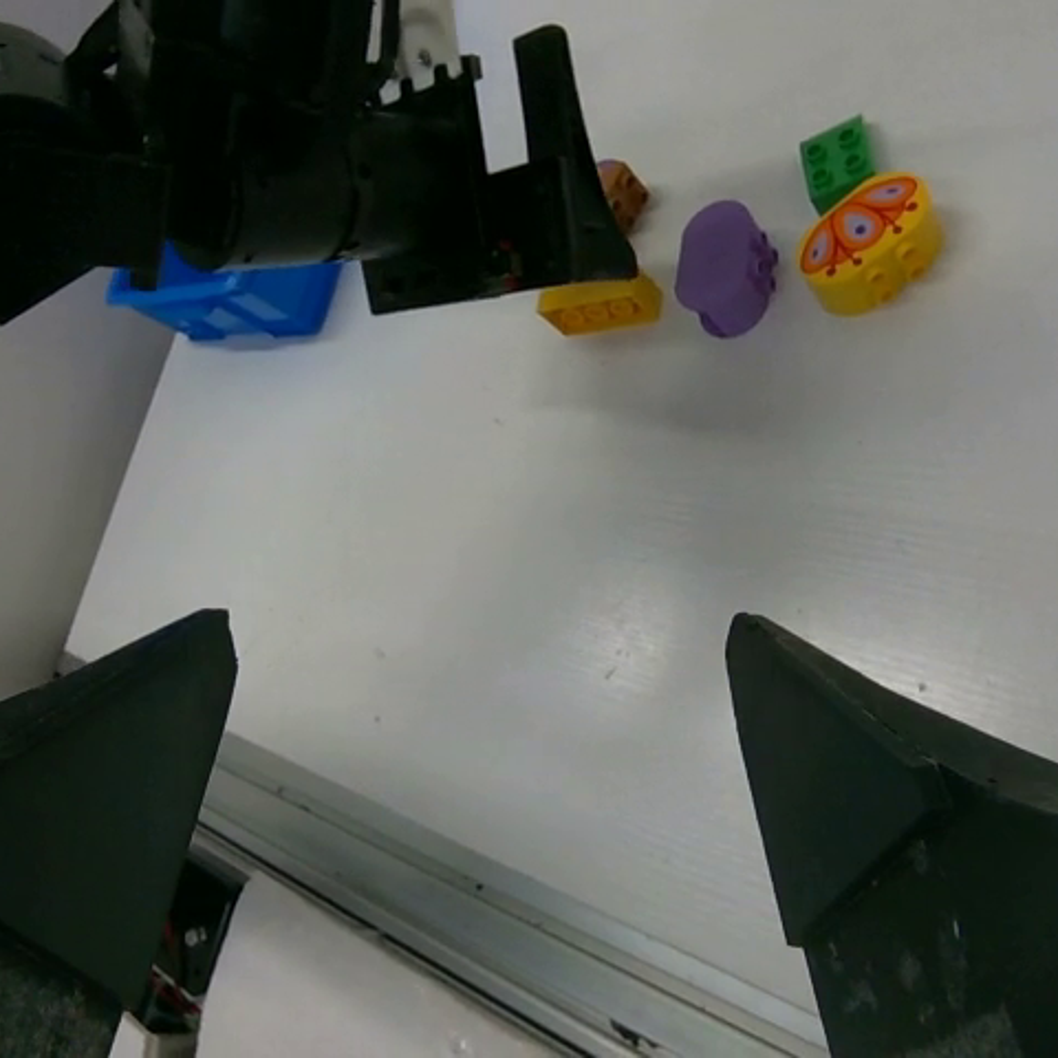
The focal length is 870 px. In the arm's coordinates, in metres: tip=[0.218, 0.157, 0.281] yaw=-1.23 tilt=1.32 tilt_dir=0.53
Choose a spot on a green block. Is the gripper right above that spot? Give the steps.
Green block: at (836, 159)
Where the gripper would land: (901, 773)
Offset right in the picture ~ 0.024 m (as if seen from straight overhead; perspective puts the point's pixel left of the landing spot)
Offset up in the picture ~ 0.291 m
Picture right, in the arm's axes = (cos(yaw), sin(yaw)) = (cos(-1.23), sin(-1.23)) = (0.334, -0.942)
Picture up, in the arm's axes = (-sin(yaw), cos(yaw)) = (0.942, 0.334)
Move = offset right * picture right + offset up * picture up = 0.024 * (0.334, -0.942) + 0.291 * (0.942, 0.334) = (0.282, 0.075) m
Target = tip + move = (0.218, 0.157) + (0.282, 0.075) = (0.500, 0.232) m
Distance to move = sqrt(0.282**2 + 0.075**2) = 0.292 m
Lined up (within 0.02 m)? 0.292 >= 0.02, so no
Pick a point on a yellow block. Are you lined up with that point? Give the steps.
Yellow block: at (876, 243)
Where the gripper would land: (901, 773)
Offset right in the picture ~ 0.035 m (as if seen from straight overhead; perspective puts the point's pixel left of the landing spot)
Offset up in the picture ~ 0.225 m
Picture right, in the arm's axes = (cos(yaw), sin(yaw)) = (cos(-1.23), sin(-1.23)) = (0.334, -0.942)
Picture up, in the arm's axes = (-sin(yaw), cos(yaw)) = (0.942, 0.334)
Move = offset right * picture right + offset up * picture up = 0.035 * (0.334, -0.942) + 0.225 * (0.942, 0.334) = (0.224, 0.042) m
Target = tip + move = (0.218, 0.157) + (0.224, 0.042) = (0.442, 0.199) m
Distance to move = sqrt(0.224**2 + 0.042**2) = 0.228 m
Lined up (within 0.02 m)? 0.228 >= 0.02, so no
